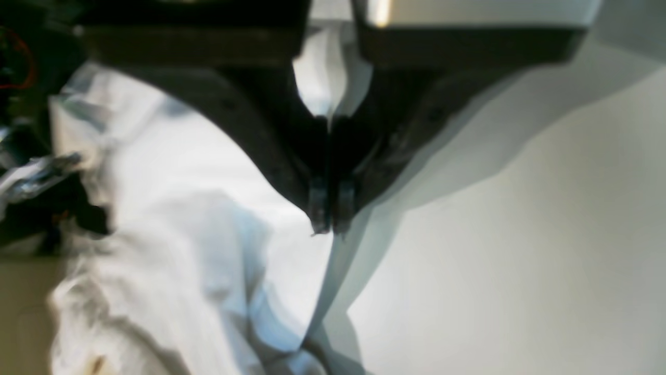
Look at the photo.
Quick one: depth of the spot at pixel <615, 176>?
8.1 centimetres.
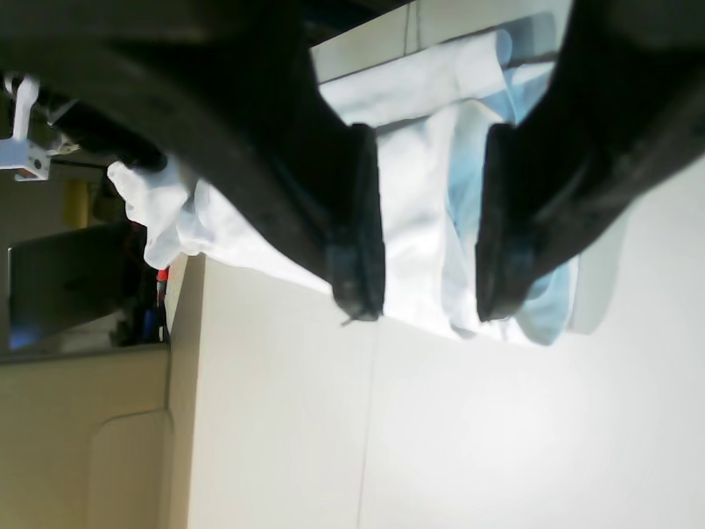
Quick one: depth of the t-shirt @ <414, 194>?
25.2 centimetres.
